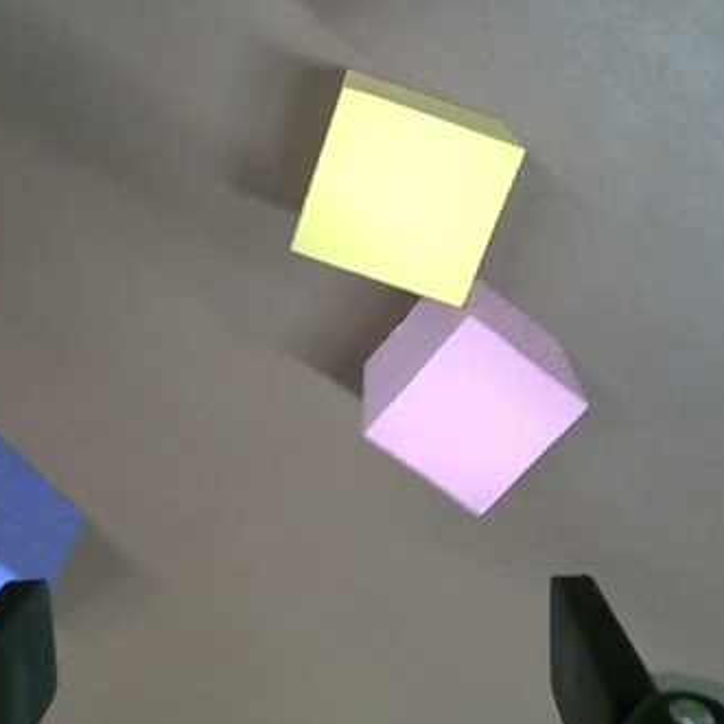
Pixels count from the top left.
**If the gripper must avoid moving toward the pink block at (473, 390), should it shift right or left in the camera image?**
left

**If the goal is to get the pink block at (473, 390) farther from the photo's vertical midline, should I tap its right or left side?**
left

